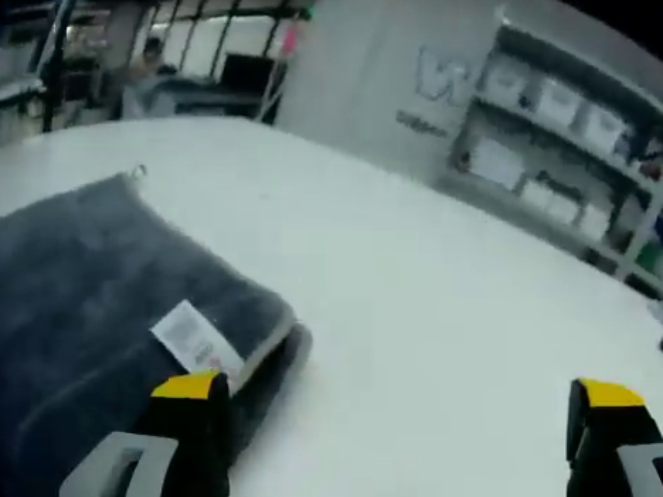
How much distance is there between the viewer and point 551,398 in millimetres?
191

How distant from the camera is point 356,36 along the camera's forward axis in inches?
85.22

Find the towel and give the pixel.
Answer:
(61, 302)

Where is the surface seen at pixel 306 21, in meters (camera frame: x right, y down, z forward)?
(-0.356, -2.122, 2.258)

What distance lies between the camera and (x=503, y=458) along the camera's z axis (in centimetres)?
14.0

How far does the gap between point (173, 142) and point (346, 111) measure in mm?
2164

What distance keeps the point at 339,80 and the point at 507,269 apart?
248.0cm

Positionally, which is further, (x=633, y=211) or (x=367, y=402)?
(x=633, y=211)

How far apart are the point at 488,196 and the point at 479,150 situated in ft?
1.59

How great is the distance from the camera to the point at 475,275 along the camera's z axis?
1.264ft

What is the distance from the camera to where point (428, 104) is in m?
2.20

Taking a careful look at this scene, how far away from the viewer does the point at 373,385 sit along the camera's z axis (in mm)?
190

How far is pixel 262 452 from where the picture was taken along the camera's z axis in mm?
131

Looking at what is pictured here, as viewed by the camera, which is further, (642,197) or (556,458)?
(642,197)

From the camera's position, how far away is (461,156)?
210.0 centimetres

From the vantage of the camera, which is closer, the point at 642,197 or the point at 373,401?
the point at 373,401

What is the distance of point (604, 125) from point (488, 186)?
918 millimetres

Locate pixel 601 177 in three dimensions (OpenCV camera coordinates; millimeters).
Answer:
(2143, -592, 1653)
